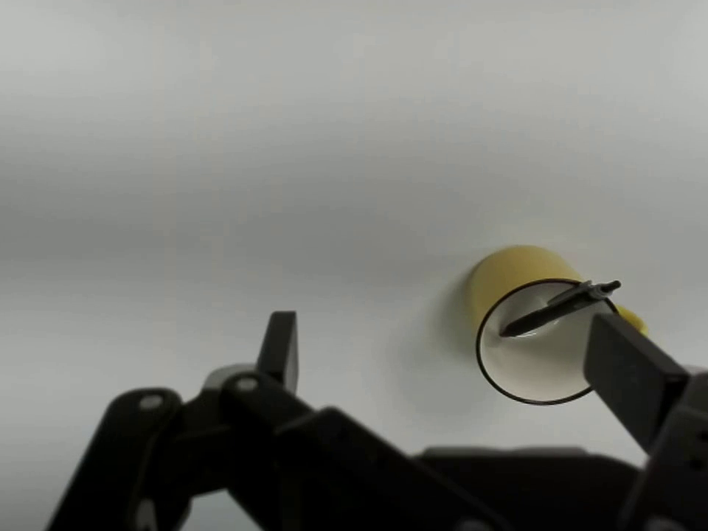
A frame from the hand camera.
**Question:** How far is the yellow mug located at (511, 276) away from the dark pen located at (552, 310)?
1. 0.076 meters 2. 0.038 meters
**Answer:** 2. 0.038 meters

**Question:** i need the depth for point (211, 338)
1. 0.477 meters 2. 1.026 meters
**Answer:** 1. 0.477 meters

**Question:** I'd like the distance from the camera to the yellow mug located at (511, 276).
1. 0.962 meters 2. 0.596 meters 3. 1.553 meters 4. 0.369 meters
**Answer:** 4. 0.369 meters

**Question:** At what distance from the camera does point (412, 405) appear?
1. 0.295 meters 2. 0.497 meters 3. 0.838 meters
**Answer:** 2. 0.497 meters

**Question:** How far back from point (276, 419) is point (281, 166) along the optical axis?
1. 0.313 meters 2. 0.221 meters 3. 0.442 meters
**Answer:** 1. 0.313 meters

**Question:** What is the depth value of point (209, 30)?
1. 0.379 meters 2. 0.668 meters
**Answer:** 1. 0.379 meters

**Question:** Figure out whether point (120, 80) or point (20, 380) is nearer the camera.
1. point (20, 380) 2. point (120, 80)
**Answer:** 2. point (120, 80)

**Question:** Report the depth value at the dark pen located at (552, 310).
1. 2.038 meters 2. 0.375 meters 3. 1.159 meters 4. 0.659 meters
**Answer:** 2. 0.375 meters

